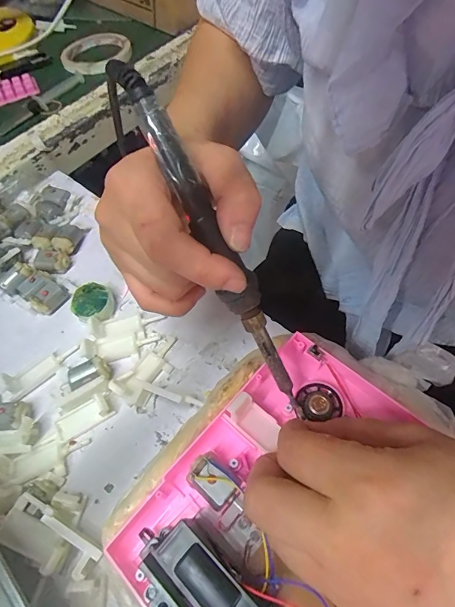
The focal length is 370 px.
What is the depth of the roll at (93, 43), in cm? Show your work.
Endpoints: (63, 66), (130, 42)
Actual size ~ 10.4 cm
Size in pixels = sqrt((130 - 63)**2 + (66 - 42)**2) = 71 px
Depth = focal length * actual size / size in pixels = 370 * 10.4 / 71 = 54.2 cm
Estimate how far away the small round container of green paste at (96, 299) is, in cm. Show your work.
Endpoints: (70, 302), (116, 302)
Actual size ~ 3.9 cm
Size in pixels = 116 - 70 = 46 px
Depth = focal length * actual size / size in pixels = 370 * 3.9 / 46 = 31.4 cm
